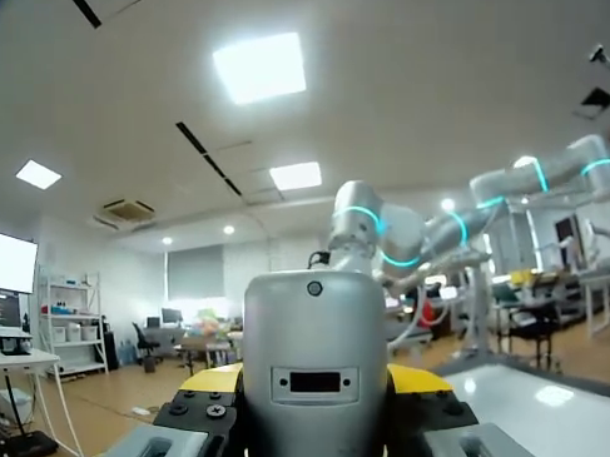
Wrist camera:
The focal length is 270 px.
Estimate the distance between the camera and the point at (105, 220).
1: 367 centimeters
2: 608 centimeters
-> 1
Estimate the distance that separates the point at (289, 423) and the point at (118, 269).
1: 568 centimeters
2: 356 centimeters
-> 1
Please estimate how far the point at (105, 220) lies from the point at (228, 263).
1: 259 centimeters
2: 63 centimeters
3: 127 centimeters
4: 528 centimeters
-> 1
Which lies at the greater depth: the point at (118, 269) or the point at (289, 423)?
1: the point at (118, 269)
2: the point at (289, 423)
-> 1
From the camera, how far is the point at (474, 83)?
1: 180 centimeters
2: 70 centimeters
3: 112 centimeters
-> 1
